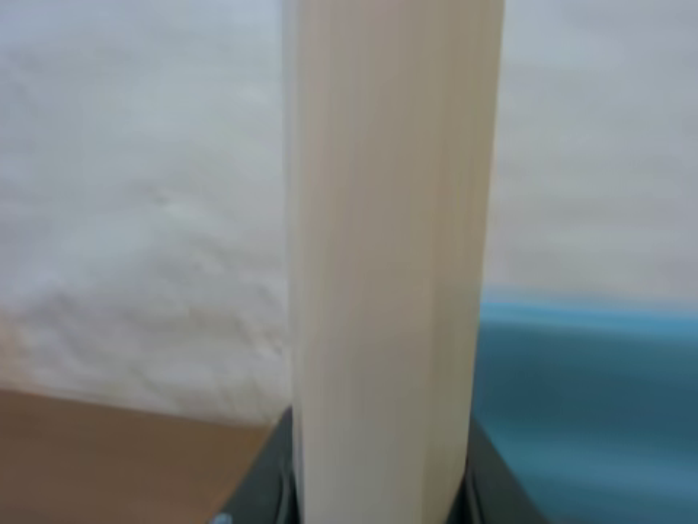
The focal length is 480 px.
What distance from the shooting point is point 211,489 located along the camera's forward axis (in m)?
0.45

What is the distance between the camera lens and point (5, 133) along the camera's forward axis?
0.53 meters

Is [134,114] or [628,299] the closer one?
[628,299]

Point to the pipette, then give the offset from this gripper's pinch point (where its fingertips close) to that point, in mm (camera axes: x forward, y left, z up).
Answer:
(393, 249), offset (-46, 0, 33)

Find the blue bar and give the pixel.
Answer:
(637, 393)

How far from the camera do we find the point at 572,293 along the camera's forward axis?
0.41m

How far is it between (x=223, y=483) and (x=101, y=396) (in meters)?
0.23

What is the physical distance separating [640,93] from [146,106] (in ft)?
1.45

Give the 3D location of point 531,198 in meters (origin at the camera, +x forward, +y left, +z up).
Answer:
(0.403, -0.158, 0.054)

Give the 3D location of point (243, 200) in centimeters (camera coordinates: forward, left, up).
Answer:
(47.2, 10.2, 6.0)

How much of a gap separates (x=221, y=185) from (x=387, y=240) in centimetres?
44.7

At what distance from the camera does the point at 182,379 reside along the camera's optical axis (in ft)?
1.79

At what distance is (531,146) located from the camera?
1.288ft

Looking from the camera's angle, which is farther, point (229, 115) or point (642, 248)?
point (229, 115)

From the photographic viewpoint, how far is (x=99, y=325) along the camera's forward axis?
0.56 meters

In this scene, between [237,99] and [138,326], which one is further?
[138,326]

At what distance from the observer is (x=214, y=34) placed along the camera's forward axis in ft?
1.44

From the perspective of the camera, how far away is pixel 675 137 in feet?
1.19

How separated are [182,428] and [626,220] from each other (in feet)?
1.62
